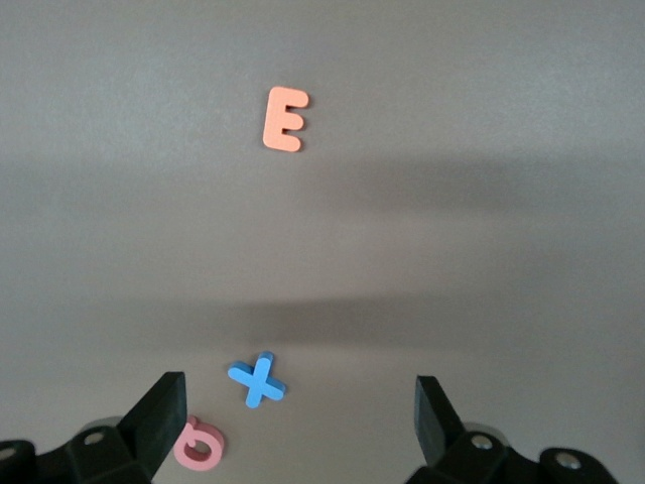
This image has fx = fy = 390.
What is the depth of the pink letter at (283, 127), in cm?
19.8
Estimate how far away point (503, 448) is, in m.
0.103
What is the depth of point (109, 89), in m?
0.210
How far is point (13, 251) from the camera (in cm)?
23.3
